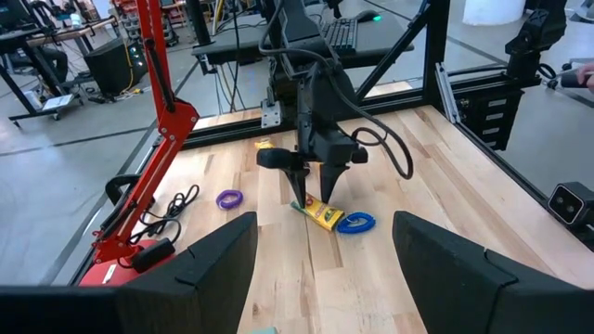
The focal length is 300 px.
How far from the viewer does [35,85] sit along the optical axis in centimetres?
403.0

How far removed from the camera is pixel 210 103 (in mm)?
3426

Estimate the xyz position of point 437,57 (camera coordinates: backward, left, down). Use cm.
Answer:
(-70.0, -32.3, -26.5)

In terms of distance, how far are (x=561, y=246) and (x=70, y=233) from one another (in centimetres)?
257.1

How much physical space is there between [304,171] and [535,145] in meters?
2.036

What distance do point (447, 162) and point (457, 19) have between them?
4.730 metres

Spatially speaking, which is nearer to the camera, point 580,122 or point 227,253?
point 227,253

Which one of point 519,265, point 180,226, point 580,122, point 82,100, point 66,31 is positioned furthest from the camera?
point 82,100

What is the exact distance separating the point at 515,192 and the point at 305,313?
38.5cm

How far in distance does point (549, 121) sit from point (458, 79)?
5.886ft

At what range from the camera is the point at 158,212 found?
592 mm

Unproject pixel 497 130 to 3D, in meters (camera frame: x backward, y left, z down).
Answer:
(-0.811, -0.537, -0.108)

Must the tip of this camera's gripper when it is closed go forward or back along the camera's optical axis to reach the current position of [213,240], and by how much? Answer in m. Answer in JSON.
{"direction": "back", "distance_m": 0.030}

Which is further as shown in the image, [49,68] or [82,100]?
[82,100]

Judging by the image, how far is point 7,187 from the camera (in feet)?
8.891

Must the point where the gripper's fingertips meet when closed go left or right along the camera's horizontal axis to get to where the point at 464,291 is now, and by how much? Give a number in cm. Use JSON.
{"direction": "right", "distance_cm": 2.8}

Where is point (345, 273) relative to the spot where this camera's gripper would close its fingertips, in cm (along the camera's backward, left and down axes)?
(-30.6, -5.4, 12.4)

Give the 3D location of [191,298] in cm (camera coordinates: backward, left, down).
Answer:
(-5.5, 2.0, 2.4)

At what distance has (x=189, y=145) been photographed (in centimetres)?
78.7

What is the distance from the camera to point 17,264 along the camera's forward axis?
189.2 centimetres

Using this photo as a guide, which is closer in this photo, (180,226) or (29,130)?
(180,226)

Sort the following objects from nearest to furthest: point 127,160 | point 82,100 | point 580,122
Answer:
1. point 580,122
2. point 127,160
3. point 82,100

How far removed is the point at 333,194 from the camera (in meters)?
0.552

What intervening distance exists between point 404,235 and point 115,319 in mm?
83

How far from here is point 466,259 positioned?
70 millimetres

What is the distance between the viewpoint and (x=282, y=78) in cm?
69.6

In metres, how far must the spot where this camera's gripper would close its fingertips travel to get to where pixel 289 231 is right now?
0.397
